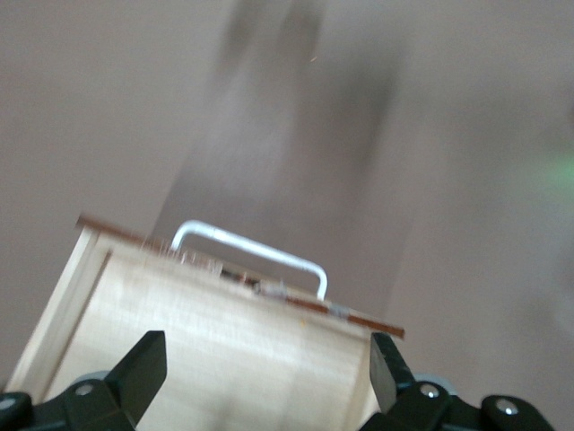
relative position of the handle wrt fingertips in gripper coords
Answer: Left: 12.0 centimeters, up: 2.0 centimeters and forward: 33.5 centimeters.
